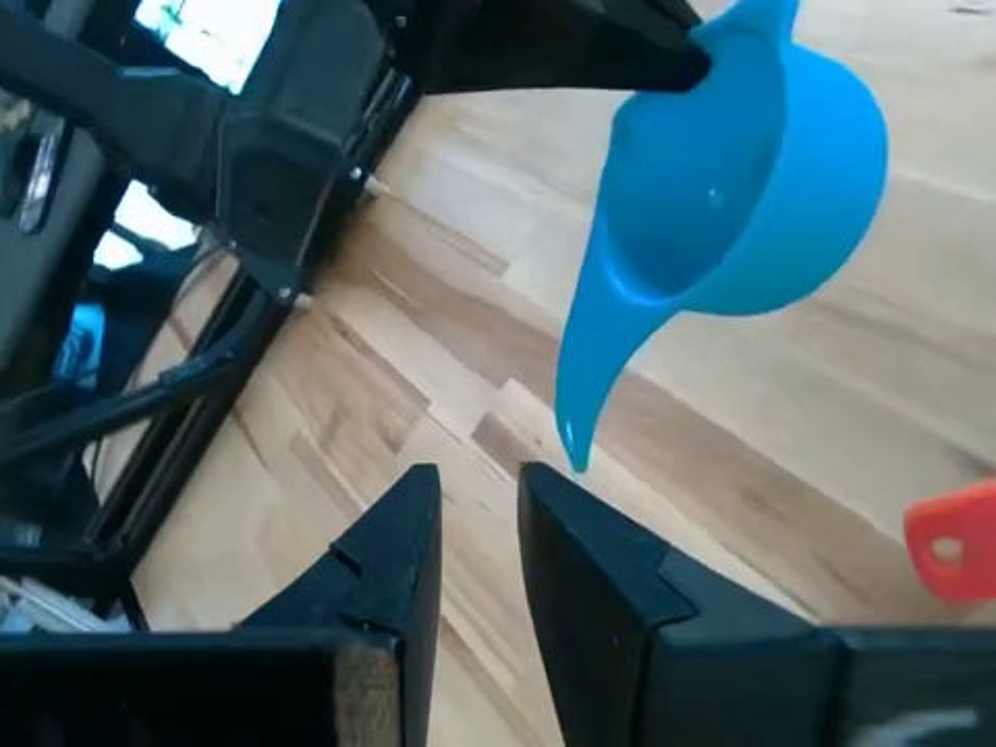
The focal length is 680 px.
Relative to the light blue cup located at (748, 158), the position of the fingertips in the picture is lower.
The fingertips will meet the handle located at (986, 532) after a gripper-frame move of 0.166 m to the right, 0.064 m down and 0.084 m forward.
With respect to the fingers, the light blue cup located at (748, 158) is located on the right.
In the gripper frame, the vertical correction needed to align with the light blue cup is 0.047 m up.
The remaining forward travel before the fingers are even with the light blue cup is 0.083 m.
